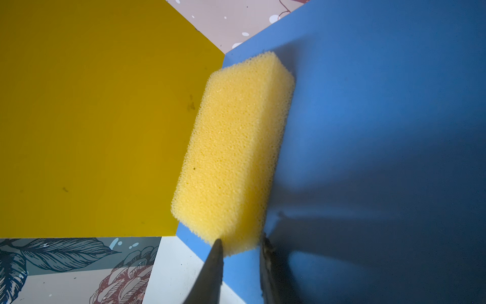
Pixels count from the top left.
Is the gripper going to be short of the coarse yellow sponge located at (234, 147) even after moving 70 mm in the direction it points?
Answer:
No.
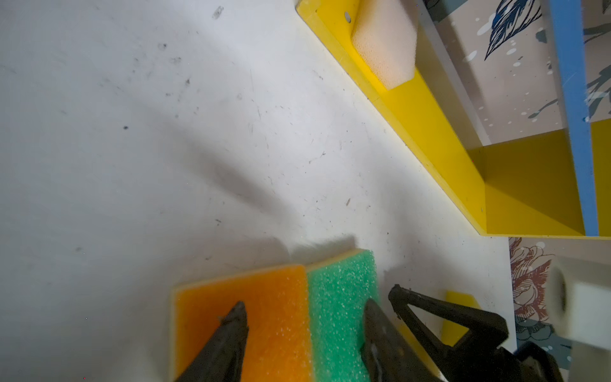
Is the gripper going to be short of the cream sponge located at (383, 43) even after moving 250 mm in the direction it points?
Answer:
No.
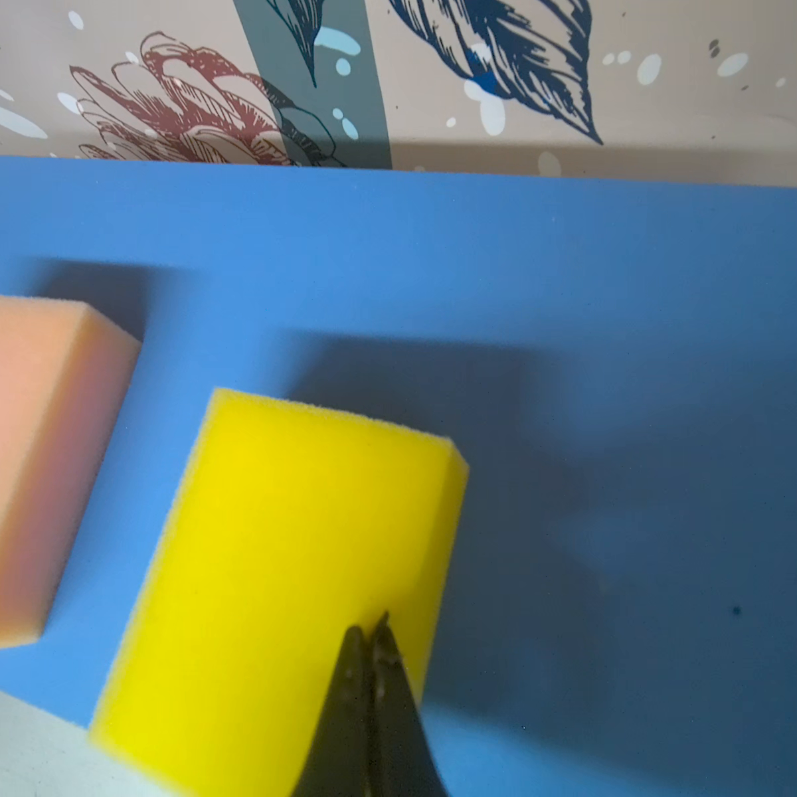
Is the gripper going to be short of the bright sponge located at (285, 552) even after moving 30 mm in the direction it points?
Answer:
No.
